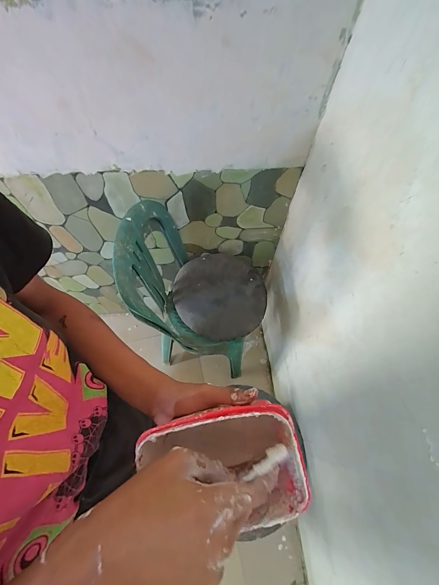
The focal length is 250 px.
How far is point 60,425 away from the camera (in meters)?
0.265

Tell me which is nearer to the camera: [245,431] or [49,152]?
[245,431]

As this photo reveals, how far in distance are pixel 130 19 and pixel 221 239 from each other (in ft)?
2.299

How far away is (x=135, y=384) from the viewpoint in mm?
339

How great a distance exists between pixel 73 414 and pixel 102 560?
155mm

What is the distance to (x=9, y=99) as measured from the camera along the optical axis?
58.8 centimetres

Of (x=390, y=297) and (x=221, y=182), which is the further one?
(x=221, y=182)

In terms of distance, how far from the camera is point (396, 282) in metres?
0.462

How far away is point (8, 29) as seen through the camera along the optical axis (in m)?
0.489

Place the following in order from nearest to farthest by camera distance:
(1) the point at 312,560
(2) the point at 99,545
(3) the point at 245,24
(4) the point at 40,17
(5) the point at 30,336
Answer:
(2) the point at 99,545 < (5) the point at 30,336 < (4) the point at 40,17 < (3) the point at 245,24 < (1) the point at 312,560

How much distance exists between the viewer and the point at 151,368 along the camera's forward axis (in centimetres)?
35.3

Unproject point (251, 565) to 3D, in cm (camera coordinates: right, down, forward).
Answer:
(13.4, 114.5, 103.2)

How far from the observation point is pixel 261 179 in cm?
85.9

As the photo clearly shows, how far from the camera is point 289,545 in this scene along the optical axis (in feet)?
3.501

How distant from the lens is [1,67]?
0.536 meters

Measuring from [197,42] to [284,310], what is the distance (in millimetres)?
931

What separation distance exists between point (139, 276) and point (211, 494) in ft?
2.373

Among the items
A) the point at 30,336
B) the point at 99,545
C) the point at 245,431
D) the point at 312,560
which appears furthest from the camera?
the point at 312,560

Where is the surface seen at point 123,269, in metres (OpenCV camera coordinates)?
(-0.266, -0.064, 0.692)

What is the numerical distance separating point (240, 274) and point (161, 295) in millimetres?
340

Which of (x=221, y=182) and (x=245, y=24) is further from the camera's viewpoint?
(x=221, y=182)

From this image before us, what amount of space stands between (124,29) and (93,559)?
78.3cm

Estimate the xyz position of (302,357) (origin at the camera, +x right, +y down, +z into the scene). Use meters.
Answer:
(0.317, 0.248, 0.952)
